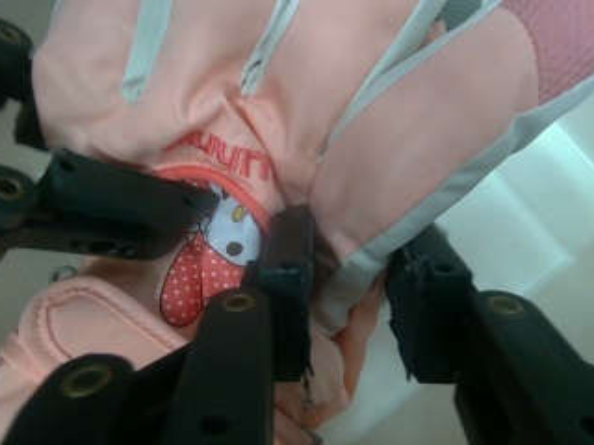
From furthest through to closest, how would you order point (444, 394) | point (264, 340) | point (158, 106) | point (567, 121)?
1. point (567, 121)
2. point (444, 394)
3. point (158, 106)
4. point (264, 340)

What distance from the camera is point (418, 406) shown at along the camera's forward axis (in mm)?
193

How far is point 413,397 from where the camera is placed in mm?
193

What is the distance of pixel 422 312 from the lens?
0.240 feet

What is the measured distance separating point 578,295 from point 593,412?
0.627 feet

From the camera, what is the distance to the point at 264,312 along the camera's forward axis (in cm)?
6.5

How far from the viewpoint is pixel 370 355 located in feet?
0.64

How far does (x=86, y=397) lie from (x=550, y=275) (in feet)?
0.72

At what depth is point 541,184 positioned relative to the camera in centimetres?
21.1

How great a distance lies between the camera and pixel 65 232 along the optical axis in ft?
0.23

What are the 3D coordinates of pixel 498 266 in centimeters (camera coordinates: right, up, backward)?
(10.4, -2.2, -20.4)

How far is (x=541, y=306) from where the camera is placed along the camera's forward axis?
20.0 cm

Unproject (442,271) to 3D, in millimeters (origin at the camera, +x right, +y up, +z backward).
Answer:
(27, -9, -74)

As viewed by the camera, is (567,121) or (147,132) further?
(567,121)

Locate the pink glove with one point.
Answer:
(286,119)

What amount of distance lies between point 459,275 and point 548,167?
181 mm

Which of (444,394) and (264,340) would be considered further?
(444,394)
